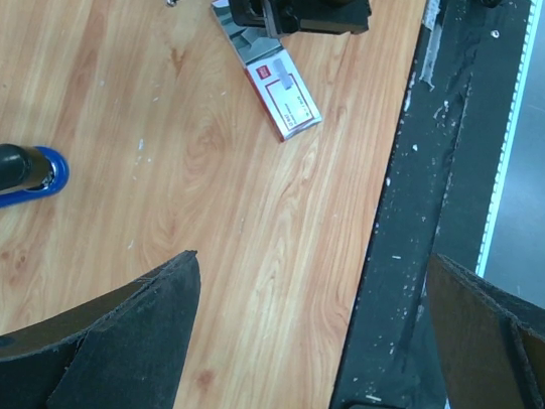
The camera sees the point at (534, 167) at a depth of 43.6 centimetres.
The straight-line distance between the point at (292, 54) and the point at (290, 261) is 18.1 centimetres.
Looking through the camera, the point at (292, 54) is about 38.4 centimetres away.
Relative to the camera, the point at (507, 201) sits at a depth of 42.8 centimetres.
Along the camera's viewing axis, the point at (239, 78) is 37.4 centimetres out.
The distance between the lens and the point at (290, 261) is 38.2 centimetres.
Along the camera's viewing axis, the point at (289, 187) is 38.2 centimetres out.
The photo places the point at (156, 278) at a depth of 11.8 centimetres.
